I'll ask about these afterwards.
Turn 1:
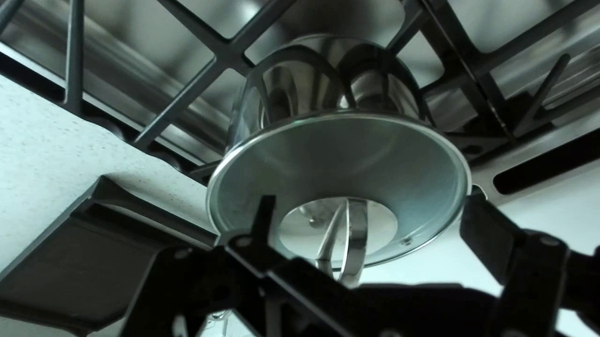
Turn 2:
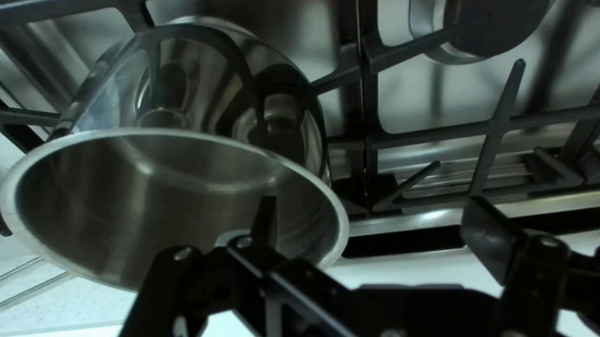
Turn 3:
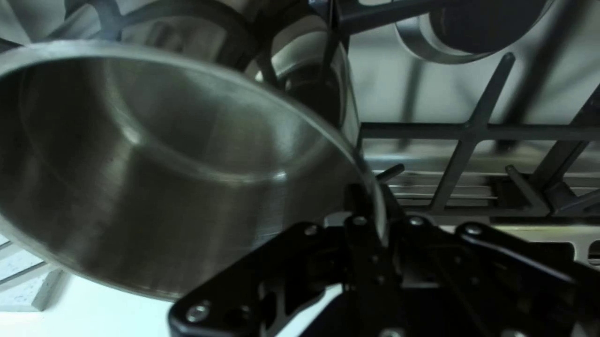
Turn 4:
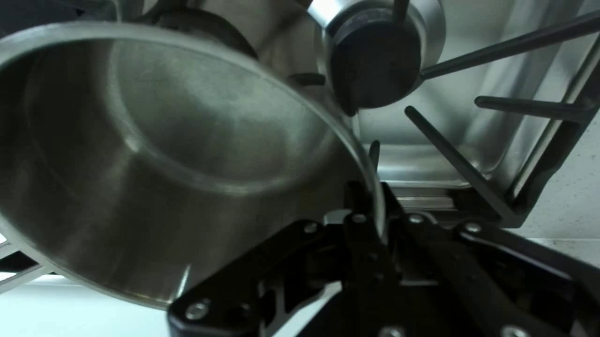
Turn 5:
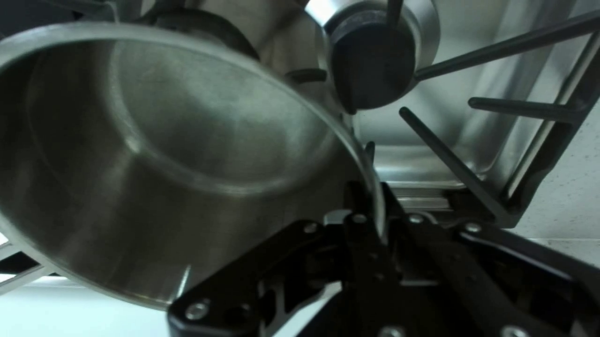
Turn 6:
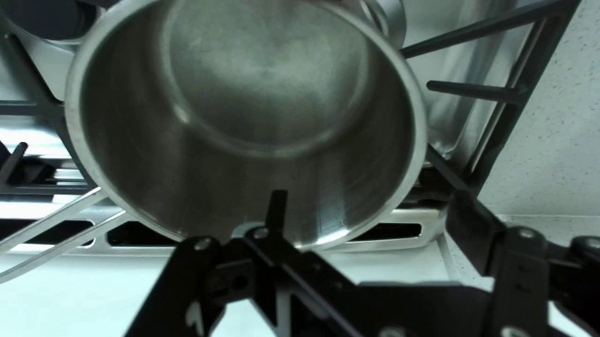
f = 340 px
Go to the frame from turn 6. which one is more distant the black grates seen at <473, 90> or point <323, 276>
the black grates seen at <473, 90>

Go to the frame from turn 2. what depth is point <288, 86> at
19.7 centimeters

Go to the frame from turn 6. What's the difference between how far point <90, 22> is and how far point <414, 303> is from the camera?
19.1 centimeters

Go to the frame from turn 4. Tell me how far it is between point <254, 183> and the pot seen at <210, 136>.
4.3 centimeters

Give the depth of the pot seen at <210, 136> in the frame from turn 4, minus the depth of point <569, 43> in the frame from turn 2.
-8.3 centimeters

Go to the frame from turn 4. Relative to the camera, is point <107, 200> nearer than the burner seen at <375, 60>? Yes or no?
yes

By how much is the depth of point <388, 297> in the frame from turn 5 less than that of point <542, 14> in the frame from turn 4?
15.9 centimeters

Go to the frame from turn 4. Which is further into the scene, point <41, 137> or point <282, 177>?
point <282, 177>

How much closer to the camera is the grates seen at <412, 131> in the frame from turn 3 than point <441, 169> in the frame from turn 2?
12.9 centimeters

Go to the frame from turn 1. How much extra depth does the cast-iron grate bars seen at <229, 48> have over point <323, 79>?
4.3 centimeters

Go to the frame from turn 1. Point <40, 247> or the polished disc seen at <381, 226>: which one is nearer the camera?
the polished disc seen at <381, 226>

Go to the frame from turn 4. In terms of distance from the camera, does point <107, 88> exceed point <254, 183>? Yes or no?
no

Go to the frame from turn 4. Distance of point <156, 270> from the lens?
20.8 centimeters

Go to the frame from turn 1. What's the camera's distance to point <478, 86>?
31.3 centimeters

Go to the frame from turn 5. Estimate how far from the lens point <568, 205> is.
34.0 centimeters

